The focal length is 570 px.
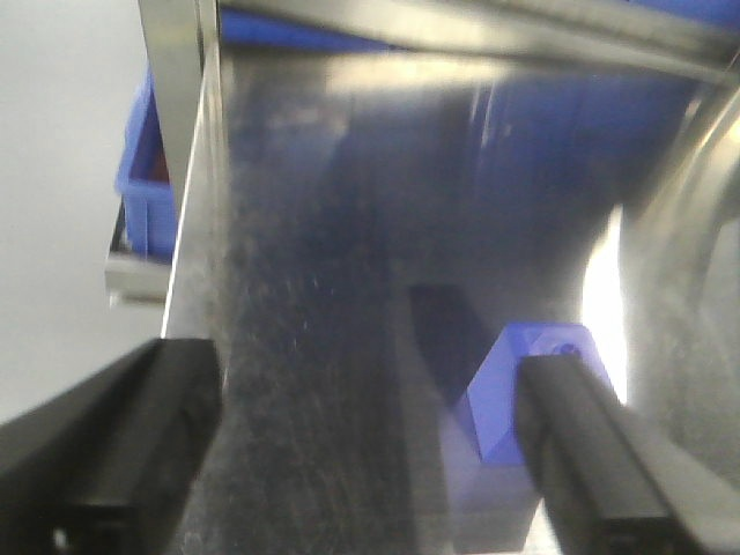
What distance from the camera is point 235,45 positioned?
20.06 inches

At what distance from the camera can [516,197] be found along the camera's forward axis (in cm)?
43.4

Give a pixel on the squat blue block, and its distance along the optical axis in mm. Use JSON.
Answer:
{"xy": [494, 394], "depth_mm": 278}

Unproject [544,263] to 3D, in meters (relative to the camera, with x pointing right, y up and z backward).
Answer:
(0.125, -0.007, -0.390)

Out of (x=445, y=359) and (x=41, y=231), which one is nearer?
(x=445, y=359)

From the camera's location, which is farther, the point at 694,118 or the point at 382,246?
the point at 694,118

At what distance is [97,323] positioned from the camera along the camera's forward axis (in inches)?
45.57

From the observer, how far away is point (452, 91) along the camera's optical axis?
1.681 feet

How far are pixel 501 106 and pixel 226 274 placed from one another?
0.30 metres

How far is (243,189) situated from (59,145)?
3.916 ft

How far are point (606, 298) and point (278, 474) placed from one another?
0.24m

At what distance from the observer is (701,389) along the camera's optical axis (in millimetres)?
341

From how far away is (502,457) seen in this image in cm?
28.4

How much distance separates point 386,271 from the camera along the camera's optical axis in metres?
0.36

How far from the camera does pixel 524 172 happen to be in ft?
1.49

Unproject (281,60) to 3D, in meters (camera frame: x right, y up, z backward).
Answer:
(-0.068, 0.169, -0.505)

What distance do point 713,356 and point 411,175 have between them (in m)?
0.23

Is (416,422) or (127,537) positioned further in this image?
(416,422)
